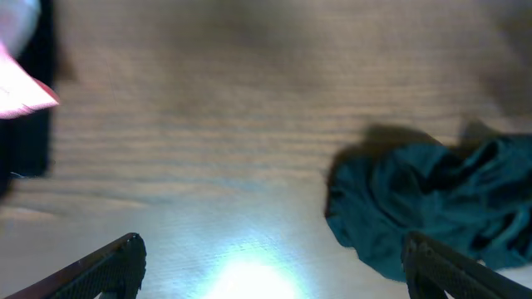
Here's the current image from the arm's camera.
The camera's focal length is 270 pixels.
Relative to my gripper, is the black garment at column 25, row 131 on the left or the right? left
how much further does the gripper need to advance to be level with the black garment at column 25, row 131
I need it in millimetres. 128
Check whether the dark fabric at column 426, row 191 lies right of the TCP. yes
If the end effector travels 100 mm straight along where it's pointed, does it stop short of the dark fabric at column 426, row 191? yes
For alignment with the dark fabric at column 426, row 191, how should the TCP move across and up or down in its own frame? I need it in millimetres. 142 right / 68 down
